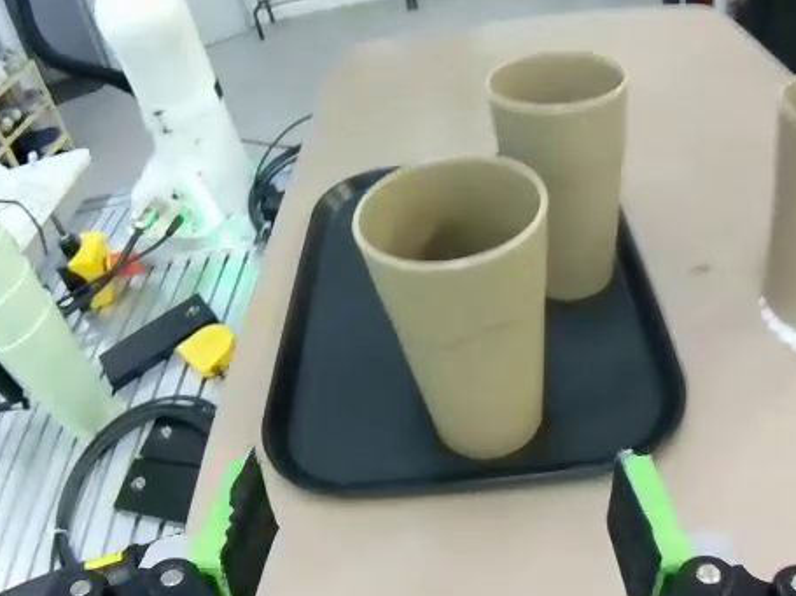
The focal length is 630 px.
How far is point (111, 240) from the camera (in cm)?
89.6
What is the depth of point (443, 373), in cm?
30.0
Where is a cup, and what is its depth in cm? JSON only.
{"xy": [450, 233], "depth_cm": 33.0}
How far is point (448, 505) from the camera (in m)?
0.342
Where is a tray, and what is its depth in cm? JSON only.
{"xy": [345, 425], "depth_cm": 38.9}
